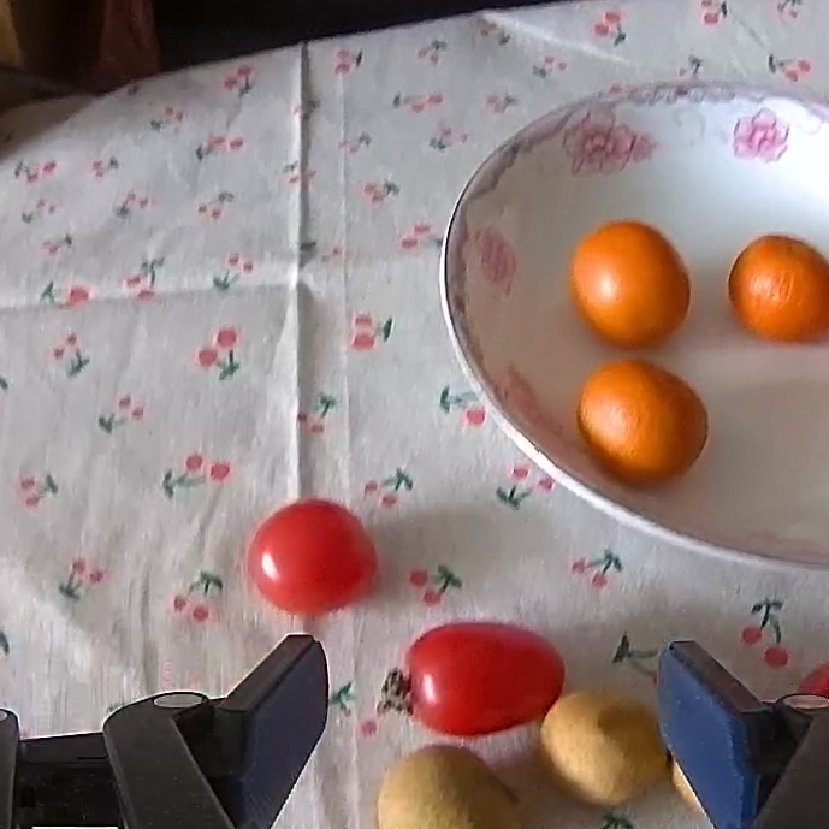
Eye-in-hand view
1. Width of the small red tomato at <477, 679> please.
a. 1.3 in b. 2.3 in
a
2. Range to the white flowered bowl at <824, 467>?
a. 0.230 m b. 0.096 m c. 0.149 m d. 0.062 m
a
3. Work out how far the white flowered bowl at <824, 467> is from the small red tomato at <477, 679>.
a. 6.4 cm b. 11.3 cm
b
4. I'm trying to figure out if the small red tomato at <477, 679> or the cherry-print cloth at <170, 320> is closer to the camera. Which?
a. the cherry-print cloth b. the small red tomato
b
